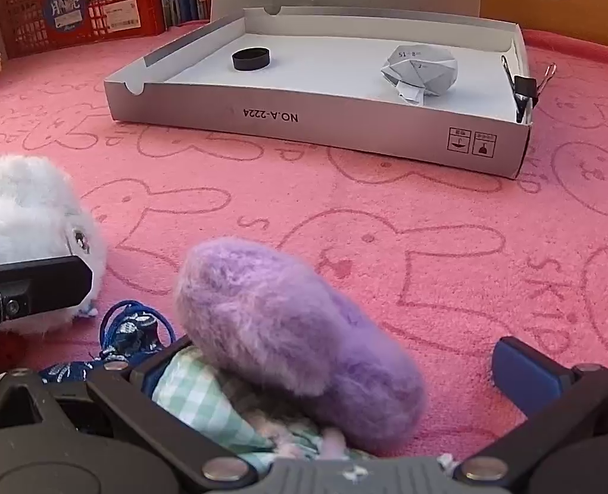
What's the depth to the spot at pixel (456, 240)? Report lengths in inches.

About 7.8 in.

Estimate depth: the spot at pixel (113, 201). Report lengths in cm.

The spot at pixel (113, 201) sits about 24.4 cm away.

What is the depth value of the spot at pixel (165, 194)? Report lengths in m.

I'd estimate 0.242 m.

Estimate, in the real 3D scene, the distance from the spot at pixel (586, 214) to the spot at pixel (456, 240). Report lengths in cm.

approx 8.0 cm

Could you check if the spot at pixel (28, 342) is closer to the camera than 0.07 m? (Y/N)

N.

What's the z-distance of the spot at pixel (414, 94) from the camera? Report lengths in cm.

I'd estimate 28.1 cm.

